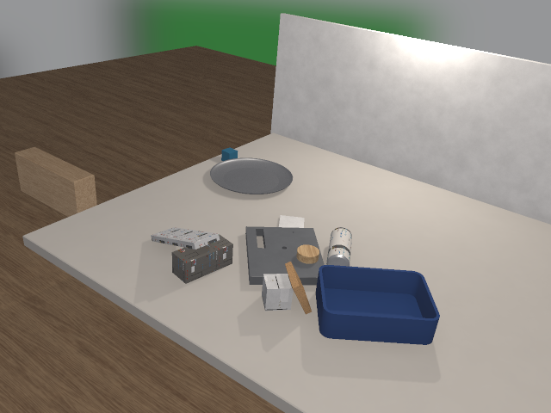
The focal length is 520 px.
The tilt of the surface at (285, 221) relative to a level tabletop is 0 degrees.
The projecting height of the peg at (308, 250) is 19 millimeters.
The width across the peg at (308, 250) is 52 millimeters.
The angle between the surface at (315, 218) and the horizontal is 0 degrees.
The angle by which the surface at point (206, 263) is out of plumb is 0 degrees.
